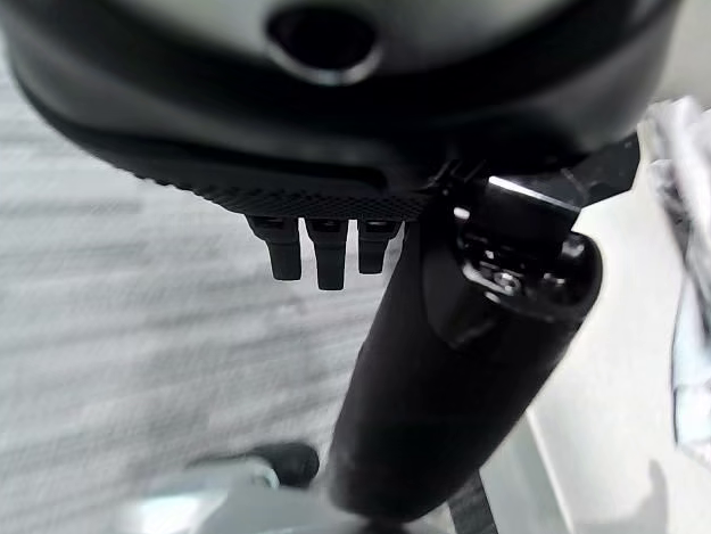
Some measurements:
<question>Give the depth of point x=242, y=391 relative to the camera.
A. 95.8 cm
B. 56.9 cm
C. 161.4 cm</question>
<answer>B. 56.9 cm</answer>
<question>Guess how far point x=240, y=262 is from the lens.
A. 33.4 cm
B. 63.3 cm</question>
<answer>B. 63.3 cm</answer>
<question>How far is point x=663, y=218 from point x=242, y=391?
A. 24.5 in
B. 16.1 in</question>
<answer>A. 24.5 in</answer>
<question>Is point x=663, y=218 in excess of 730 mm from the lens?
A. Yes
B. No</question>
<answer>B. No</answer>
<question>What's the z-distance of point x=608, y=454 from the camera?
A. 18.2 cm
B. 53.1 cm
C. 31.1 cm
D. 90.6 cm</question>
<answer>C. 31.1 cm</answer>
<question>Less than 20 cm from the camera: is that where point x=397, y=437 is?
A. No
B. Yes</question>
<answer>B. Yes</answer>
